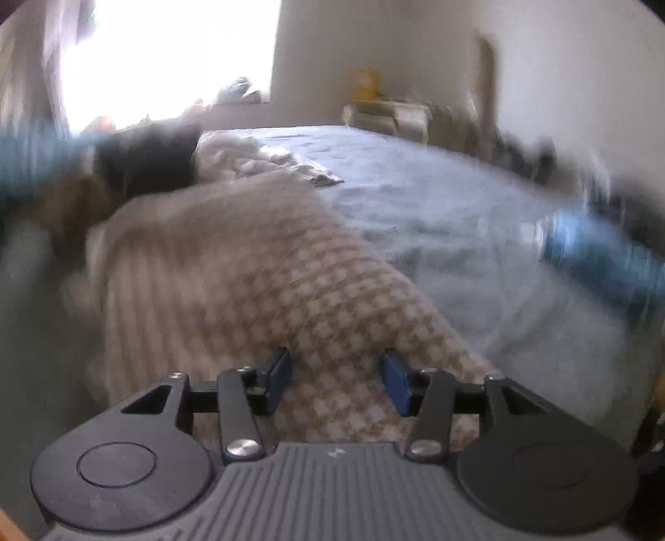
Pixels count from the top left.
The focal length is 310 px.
How far into the scene is point (245, 36), counting from the camera? Use metres. 1.9 meters
How far into the scene is point (178, 94), counting from the camera? Use metres. 1.9 meters
How far into the scene is point (474, 59), counting from the camera? Use metres. 1.7 meters
